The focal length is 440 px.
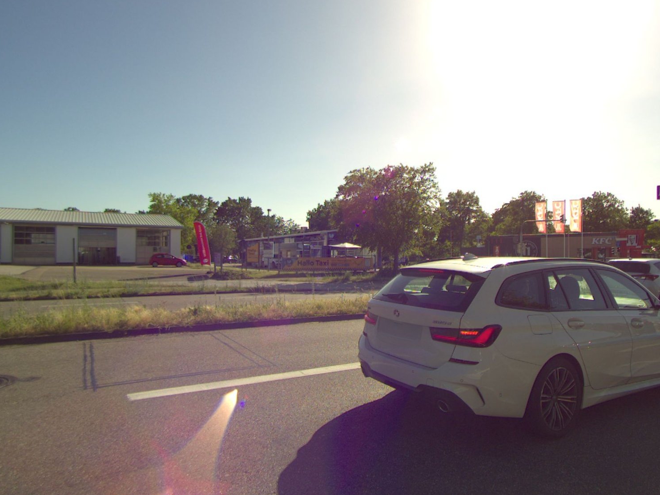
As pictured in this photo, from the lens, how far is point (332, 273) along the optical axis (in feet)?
99.3

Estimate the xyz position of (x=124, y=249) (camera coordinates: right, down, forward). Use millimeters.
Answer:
(-24324, 236, 52358)

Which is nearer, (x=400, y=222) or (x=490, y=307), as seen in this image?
(x=490, y=307)

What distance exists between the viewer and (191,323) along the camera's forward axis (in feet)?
27.3

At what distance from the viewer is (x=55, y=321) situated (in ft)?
24.7

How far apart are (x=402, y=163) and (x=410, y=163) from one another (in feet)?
4.92

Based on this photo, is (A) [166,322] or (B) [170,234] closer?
(A) [166,322]

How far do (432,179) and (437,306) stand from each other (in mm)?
30341

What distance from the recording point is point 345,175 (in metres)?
33.8

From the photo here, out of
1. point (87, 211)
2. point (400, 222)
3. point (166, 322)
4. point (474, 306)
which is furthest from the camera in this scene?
point (87, 211)

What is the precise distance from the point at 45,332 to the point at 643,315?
325 inches

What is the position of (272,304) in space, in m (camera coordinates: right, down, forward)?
(-1.26, 1.21, 9.65)

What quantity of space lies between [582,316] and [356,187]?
2719cm

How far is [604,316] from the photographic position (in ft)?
13.2

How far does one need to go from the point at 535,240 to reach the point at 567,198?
817 inches

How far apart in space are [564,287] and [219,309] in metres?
6.79

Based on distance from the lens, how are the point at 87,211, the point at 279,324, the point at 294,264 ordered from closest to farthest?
1. the point at 279,324
2. the point at 294,264
3. the point at 87,211

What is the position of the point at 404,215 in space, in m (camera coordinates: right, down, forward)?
(5.46, -2.27, 31.98)

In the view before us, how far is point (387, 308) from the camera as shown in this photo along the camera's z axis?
3.91 meters

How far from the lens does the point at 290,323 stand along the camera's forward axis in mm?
8975

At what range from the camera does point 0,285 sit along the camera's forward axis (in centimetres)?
2037

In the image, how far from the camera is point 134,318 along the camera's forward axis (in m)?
8.06

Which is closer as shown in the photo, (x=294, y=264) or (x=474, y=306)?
(x=474, y=306)
